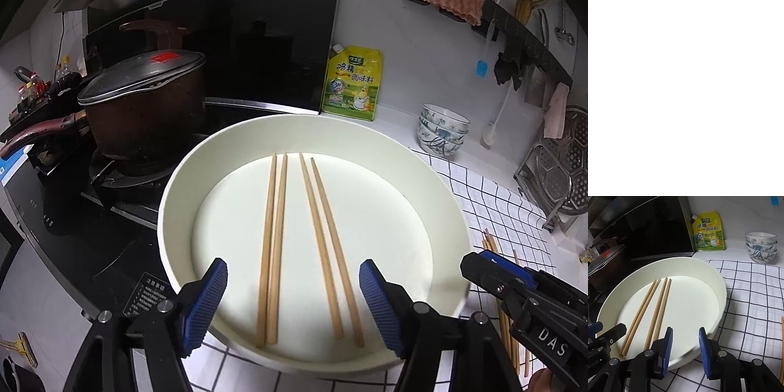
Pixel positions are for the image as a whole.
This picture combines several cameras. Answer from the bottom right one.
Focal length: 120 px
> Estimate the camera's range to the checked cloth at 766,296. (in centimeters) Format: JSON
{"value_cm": 24.1}
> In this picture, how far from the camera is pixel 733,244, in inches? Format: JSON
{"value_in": 17.6}
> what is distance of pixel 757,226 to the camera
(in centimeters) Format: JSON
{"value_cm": 34.8}
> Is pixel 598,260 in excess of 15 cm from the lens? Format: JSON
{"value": true}
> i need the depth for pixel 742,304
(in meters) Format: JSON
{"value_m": 0.246}
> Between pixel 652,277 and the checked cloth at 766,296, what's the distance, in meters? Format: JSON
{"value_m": 0.327}
